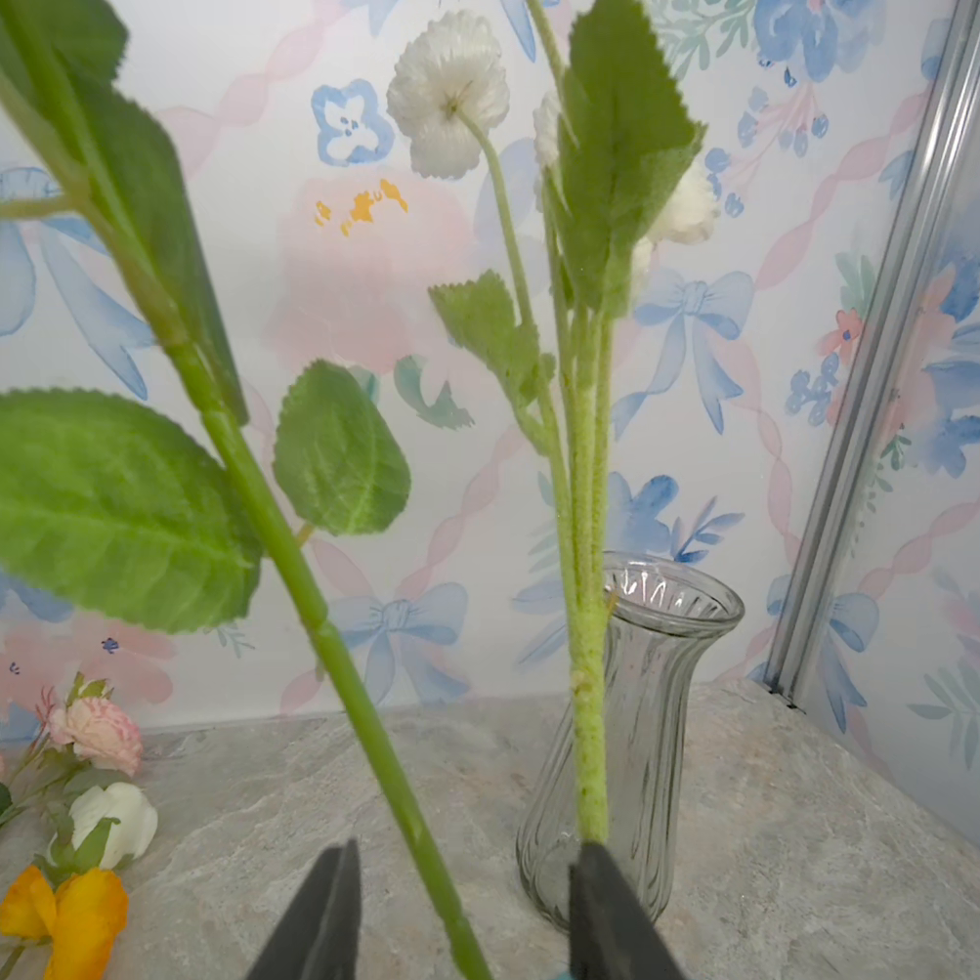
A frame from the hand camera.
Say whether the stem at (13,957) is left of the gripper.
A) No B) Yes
B
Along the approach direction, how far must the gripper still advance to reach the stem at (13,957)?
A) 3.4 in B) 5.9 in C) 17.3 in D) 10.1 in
B
